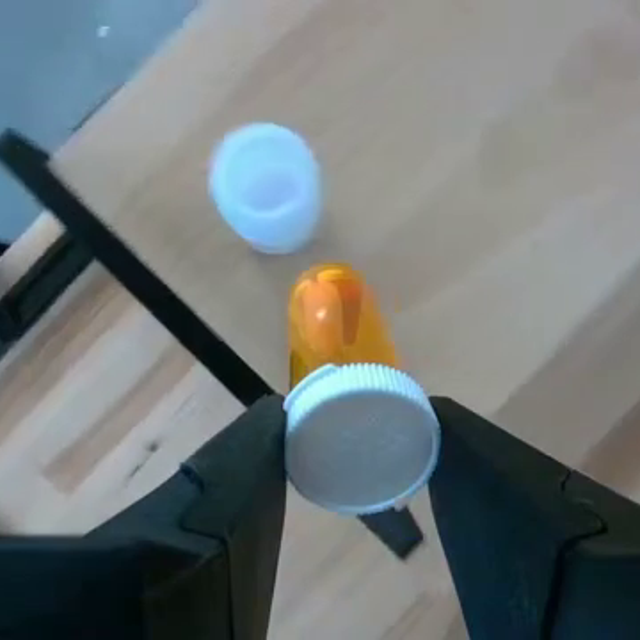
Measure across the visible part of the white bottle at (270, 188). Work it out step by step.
True span: about 3.3 cm
Edges: (208, 188), (320, 188)
Span in the image = 320 - 208 = 112 px
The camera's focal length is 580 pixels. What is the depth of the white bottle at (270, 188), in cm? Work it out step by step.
Distance = focal length * true span / span in the image = 580 * 3.3 / 112 = 17.1 cm
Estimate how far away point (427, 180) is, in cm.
22.5
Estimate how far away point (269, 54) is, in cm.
22.5
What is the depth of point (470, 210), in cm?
22.5
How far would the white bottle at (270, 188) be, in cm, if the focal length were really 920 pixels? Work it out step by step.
Distance = focal length * true span / span in the image = 920 * 3.3 / 112 = 27.1 cm
